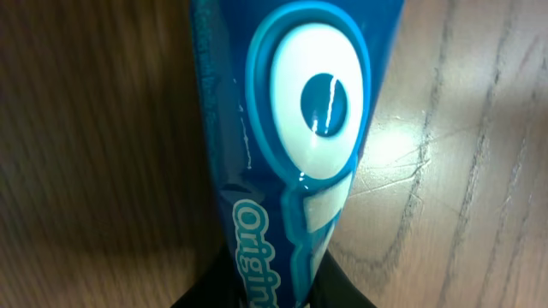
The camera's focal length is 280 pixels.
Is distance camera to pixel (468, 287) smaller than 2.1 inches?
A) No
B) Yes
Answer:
A
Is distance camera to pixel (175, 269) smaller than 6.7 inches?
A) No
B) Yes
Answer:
B
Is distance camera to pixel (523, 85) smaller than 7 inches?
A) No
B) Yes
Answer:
B
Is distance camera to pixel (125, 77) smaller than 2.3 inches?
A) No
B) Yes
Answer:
A
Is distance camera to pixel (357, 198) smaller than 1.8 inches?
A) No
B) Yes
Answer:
A
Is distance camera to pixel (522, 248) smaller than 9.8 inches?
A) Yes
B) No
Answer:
A
